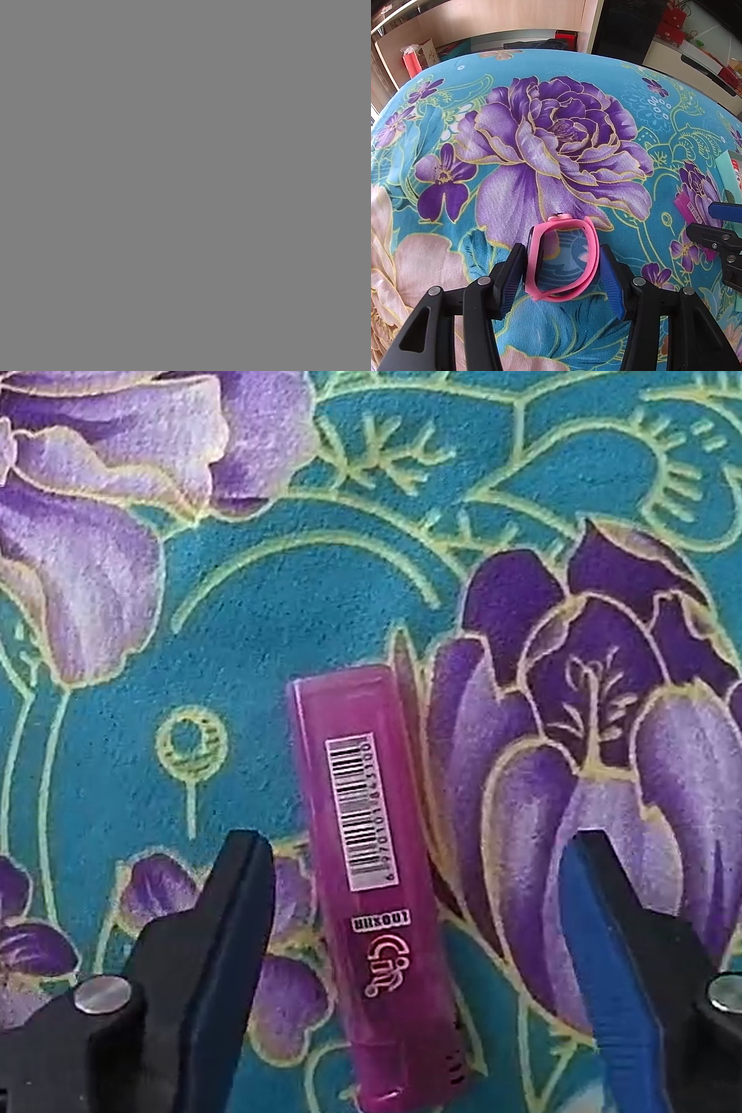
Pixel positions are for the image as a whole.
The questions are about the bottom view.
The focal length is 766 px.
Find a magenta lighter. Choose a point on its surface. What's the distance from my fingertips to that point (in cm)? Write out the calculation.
Where the fingertips would meet: at (415, 865), depth ≈ 12.9 cm
Magenta lighter: at (383, 909), depth ≈ 12.3 cm
Forward = object depth - fingertip depth = 12.3 - 12.9 = -0.6 cm
Right of the fingertips ≈ -0.5 cm
Down from the fingertips ≈ 0.6 cm
Total distance = sqrt(forward^2 + right^2 + down^2) = sqrt((-0.6)^2 + (-0.5)^2 + 0.6^2) = 1.0 cm
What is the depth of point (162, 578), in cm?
14.2
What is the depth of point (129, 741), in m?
0.137
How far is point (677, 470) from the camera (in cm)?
14.6
